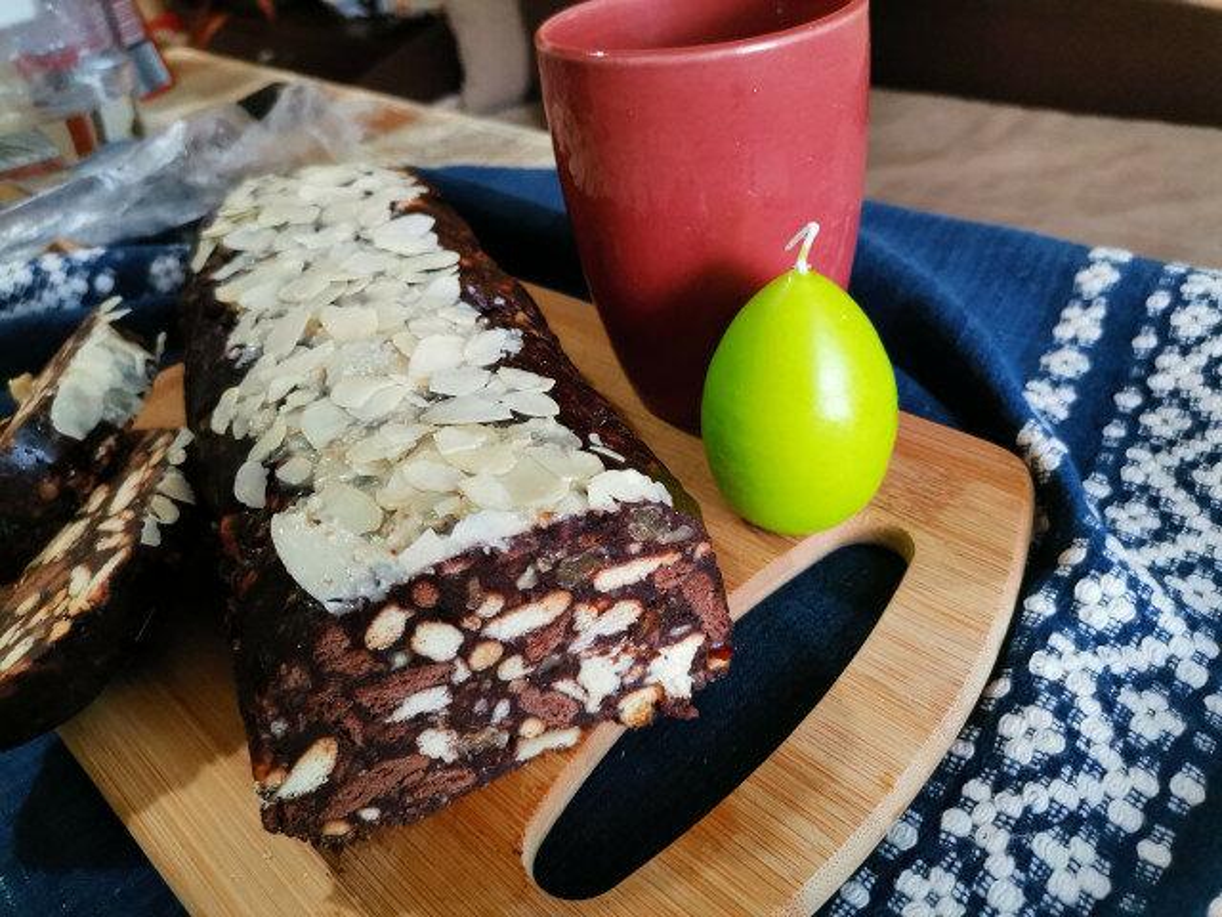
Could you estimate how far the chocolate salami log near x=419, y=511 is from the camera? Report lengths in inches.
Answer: 10.2
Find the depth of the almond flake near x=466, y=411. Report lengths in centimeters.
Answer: 28.0
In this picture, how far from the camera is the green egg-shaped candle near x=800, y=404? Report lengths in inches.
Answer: 11.4
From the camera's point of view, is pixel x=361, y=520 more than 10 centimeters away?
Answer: Yes.
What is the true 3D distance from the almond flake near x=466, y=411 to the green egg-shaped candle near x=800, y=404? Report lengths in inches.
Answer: 2.9
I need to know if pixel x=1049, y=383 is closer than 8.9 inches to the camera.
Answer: No.
